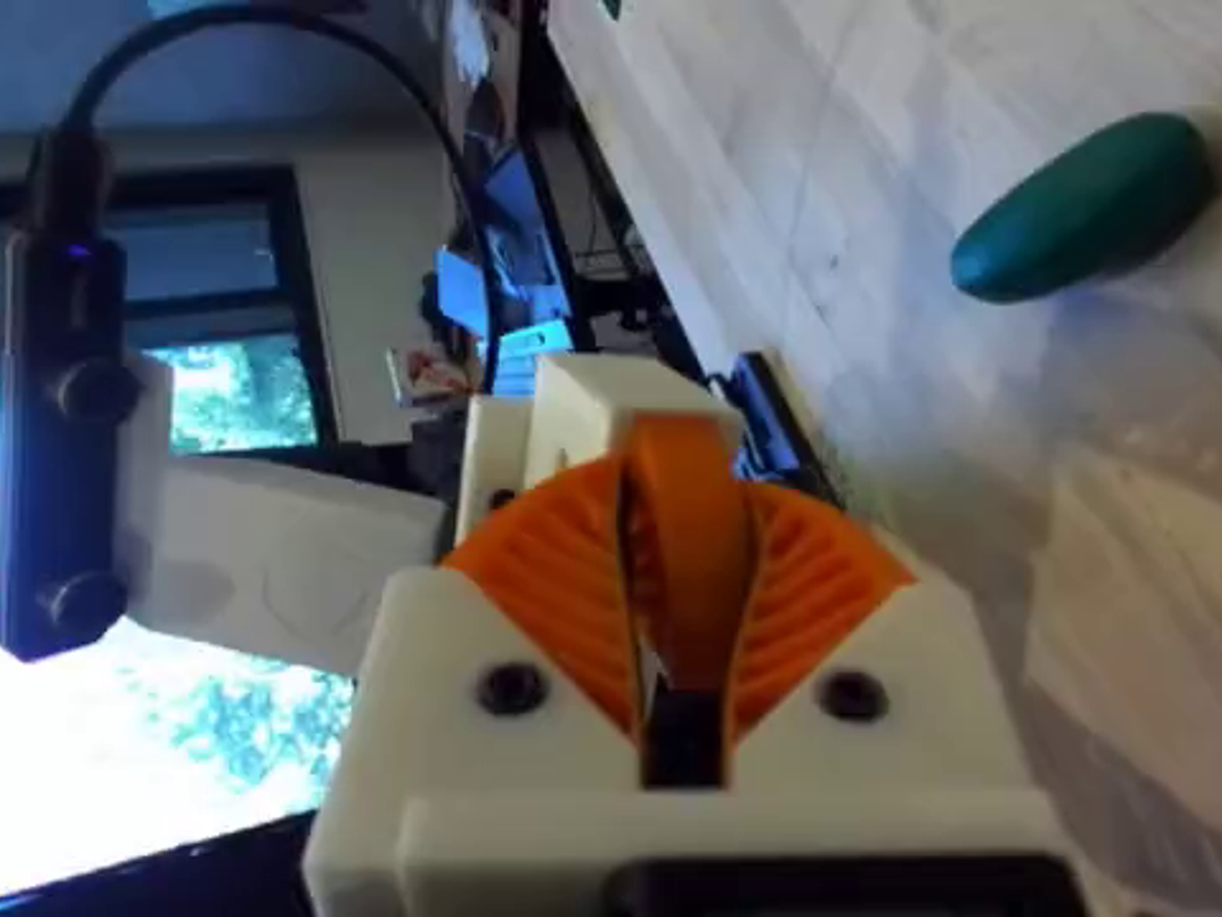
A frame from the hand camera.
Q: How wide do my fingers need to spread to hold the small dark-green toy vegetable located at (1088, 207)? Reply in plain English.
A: Edge to edge, the small dark-green toy vegetable located at (1088, 207) spans 3.8 cm.
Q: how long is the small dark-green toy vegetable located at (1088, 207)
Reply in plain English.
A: The actual length of the small dark-green toy vegetable located at (1088, 207) is close to 7.7 cm.
